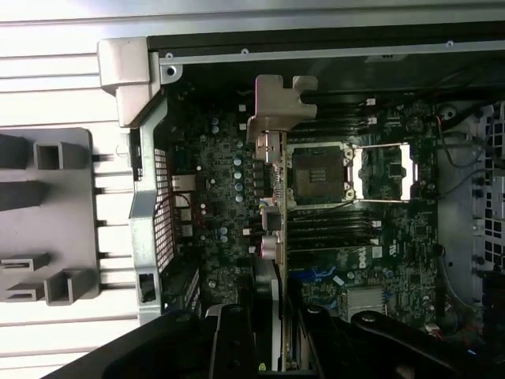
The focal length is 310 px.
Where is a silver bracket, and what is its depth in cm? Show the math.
Pixel: (129, 67)
Opposite edges: (126, 38), (135, 127)
Size in the image = sqrt((135 - 126)^2 + (127 - 38)^2) = 89 px
Actual size ≈ 5.7 cm
Depth = focal length * actual size / size in the image = 310 * 5.7 / 89 = 19.9 cm
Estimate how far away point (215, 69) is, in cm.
21.7
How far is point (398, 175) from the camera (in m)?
0.361
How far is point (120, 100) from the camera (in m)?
0.207
